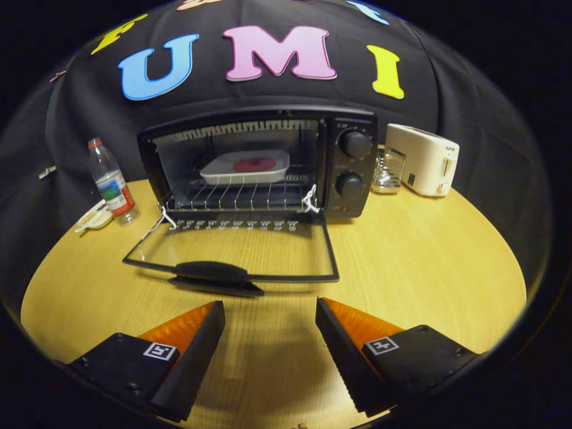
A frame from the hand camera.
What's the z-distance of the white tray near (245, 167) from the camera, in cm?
35.4
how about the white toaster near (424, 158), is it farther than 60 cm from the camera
no
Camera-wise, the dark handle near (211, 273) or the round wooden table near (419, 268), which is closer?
dark handle
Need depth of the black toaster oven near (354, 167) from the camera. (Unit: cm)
24.3
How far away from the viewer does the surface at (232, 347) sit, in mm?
143
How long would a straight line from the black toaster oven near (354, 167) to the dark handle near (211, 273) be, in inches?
8.9
